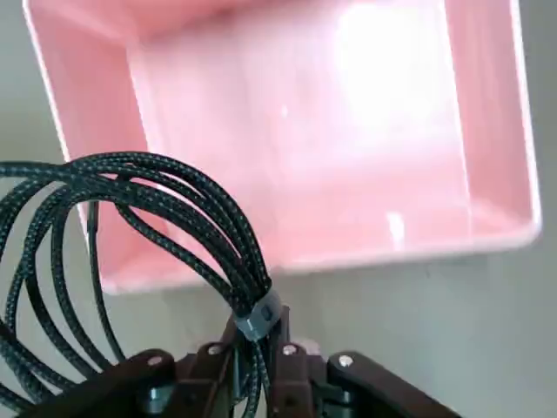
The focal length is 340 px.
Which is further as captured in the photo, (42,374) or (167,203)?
(42,374)

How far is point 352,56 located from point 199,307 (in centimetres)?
29.5

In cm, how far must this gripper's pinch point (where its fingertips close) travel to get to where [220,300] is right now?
21.8

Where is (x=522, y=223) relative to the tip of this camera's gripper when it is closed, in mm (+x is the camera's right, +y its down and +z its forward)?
(163, -45, 58)

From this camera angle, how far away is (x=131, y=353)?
404mm

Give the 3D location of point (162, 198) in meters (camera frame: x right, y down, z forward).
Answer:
(-0.043, -0.006, 0.125)

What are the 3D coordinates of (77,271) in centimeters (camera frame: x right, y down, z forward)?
(-23.7, 6.7, 39.1)

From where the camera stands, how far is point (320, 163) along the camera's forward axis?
314 millimetres

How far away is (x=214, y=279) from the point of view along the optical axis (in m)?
0.134

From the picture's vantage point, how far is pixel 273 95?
1.037ft

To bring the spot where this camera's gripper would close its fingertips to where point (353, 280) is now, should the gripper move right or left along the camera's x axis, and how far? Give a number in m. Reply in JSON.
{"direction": "right", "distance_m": 0.079}

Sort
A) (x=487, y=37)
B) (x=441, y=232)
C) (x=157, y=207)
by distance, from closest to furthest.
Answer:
(x=157, y=207) → (x=487, y=37) → (x=441, y=232)

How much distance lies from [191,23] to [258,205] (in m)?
0.180

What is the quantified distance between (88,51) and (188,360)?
0.307 metres

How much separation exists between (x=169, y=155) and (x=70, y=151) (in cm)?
9.8

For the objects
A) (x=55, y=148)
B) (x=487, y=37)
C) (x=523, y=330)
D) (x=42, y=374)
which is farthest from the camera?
(x=55, y=148)

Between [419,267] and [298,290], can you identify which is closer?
[419,267]

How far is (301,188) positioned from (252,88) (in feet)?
0.347

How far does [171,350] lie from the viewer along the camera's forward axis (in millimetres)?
389

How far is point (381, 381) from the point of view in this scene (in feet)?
0.304

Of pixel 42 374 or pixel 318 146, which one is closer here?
pixel 42 374

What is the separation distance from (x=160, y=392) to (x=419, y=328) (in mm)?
290

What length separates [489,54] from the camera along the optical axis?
22.1 centimetres

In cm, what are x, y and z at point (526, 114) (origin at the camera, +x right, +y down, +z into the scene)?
(14.3, -5.8, 19.5)

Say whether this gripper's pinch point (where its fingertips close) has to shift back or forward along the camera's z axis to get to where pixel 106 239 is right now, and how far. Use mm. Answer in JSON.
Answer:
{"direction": "forward", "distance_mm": 122}

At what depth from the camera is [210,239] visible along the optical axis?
0.127 m

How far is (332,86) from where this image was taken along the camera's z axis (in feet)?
0.989
